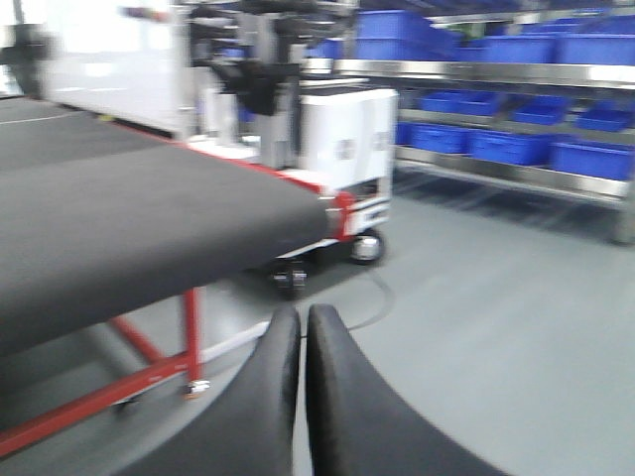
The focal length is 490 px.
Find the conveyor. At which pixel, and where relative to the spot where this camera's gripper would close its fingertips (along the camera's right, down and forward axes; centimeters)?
[120, 228], offset (-26.6, -1.2, 57.2)

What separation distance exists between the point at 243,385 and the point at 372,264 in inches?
94.81

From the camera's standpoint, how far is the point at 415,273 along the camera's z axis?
235.1 cm

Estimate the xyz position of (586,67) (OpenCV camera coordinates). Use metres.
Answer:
(1.427, -0.764, 2.551)

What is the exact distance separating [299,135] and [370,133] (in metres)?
0.327

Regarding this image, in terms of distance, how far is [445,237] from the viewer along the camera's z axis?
2.790 m

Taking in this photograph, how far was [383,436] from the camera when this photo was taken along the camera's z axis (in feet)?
0.217

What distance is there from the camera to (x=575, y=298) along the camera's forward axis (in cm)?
210.7

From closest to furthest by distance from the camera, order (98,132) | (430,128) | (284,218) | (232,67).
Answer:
(284,218)
(98,132)
(232,67)
(430,128)

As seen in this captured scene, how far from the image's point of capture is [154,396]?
141.7cm

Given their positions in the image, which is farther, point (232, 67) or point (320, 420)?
point (232, 67)

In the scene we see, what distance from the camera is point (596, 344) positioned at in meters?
1.788

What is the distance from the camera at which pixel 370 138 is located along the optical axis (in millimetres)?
2136

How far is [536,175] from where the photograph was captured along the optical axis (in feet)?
9.297

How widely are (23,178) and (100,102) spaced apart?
0.861 metres

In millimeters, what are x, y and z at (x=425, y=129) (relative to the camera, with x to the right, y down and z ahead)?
(783, -587, 3325)

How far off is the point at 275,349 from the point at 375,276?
2276mm

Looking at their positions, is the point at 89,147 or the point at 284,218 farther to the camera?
the point at 89,147
